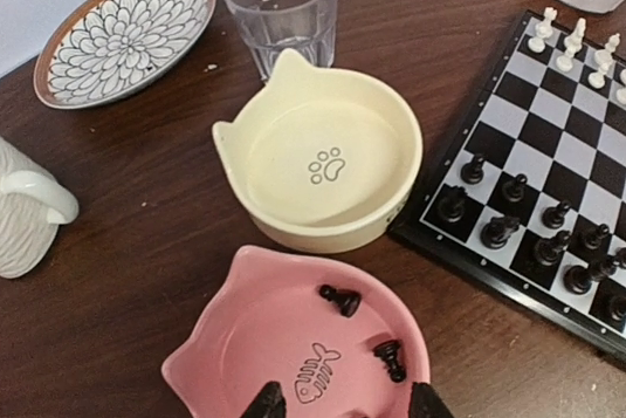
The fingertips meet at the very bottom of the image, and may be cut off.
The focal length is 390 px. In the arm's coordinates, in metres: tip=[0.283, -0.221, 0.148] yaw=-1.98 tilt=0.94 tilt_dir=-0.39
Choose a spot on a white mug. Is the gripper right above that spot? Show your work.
White mug: pixel (14, 205)
Spot straight below the gripper: (354, 400)
Gap right in the picture ≈ -0.241 m
Gap up in the picture ≈ 0.099 m
Picture right, in the arm's axes = (cos(yaw), sin(yaw)) = (cos(-1.98), sin(-1.98)) = (-0.398, -0.917)
Picture up, in the arm's axes = (-sin(yaw), cos(yaw)) = (0.917, -0.398)
Move = gap right × picture right + gap up × picture up = -0.241 × (-0.398, -0.917) + 0.099 × (0.917, -0.398) = (0.187, 0.182) m
New position = tip + move = (0.283, -0.221) + (0.187, 0.182) = (0.470, -0.039) m
Distance to move = √(0.187² + 0.182²) = 0.261 m
Lined up (within 0.02 m)? 0.261 ≥ 0.02, so no
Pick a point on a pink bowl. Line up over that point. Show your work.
Pink bowl: pixel (267, 322)
Spot straight below the gripper: (354, 400)
Gap right in the picture ≈ -0.052 m
Gap up in the picture ≈ 0.045 m
Picture right, in the arm's axes = (cos(yaw), sin(yaw)) = (cos(-1.98), sin(-1.98)) = (-0.398, -0.917)
Picture up, in the arm's axes = (-sin(yaw), cos(yaw)) = (0.917, -0.398)
Move = gap right × picture right + gap up × picture up = -0.052 × (-0.398, -0.917) + 0.045 × (0.917, -0.398) = (0.062, 0.030) m
New position = tip + move = (0.283, -0.221) + (0.062, 0.030) = (0.345, -0.191) m
Distance to move = √(0.062² + 0.030²) = 0.069 m
Lined up before the move (within 0.02 m)? 0.069 ≥ 0.02, so no
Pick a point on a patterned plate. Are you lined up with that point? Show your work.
Patterned plate: pixel (137, 27)
Spot straight below the gripper: (354, 400)
Gap right in the picture ≈ -0.232 m
Gap up in the picture ≈ 0.337 m
Picture right, in the arm's axes = (cos(yaw), sin(yaw)) = (cos(-1.98), sin(-1.98)) = (-0.398, -0.917)
Picture up, in the arm's axes = (-sin(yaw), cos(yaw)) = (0.917, -0.398)
Move = gap right × picture right + gap up × picture up = -0.232 × (-0.398, -0.917) + 0.337 × (0.917, -0.398) = (0.401, 0.079) m
New position = tip + move = (0.283, -0.221) + (0.401, 0.079) = (0.684, -0.142) m
Distance to move = √(0.401² + 0.079²) = 0.409 m
Lined up (within 0.02 m)? 0.409 ≥ 0.02, so no
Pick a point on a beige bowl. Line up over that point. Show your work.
Beige bowl: pixel (322, 152)
Spot straight below the gripper: (354, 400)
Gap right in the picture ≈ -0.022 m
Gap up in the picture ≈ 0.164 m
Picture right, in the arm's axes = (cos(yaw), sin(yaw)) = (cos(-1.98), sin(-1.98)) = (-0.398, -0.917)
Picture up, in the arm's axes = (-sin(yaw), cos(yaw)) = (0.917, -0.398)
Move = gap right × picture right + gap up × picture up = -0.022 × (-0.398, -0.917) + 0.164 × (0.917, -0.398) = (0.159, -0.045) m
New position = tip + move = (0.283, -0.221) + (0.159, -0.045) = (0.442, -0.266) m
Distance to move = √(0.159² + (-0.045)²) = 0.165 m
Lined up before the move (within 0.02 m)? 0.165 ≥ 0.02, so no
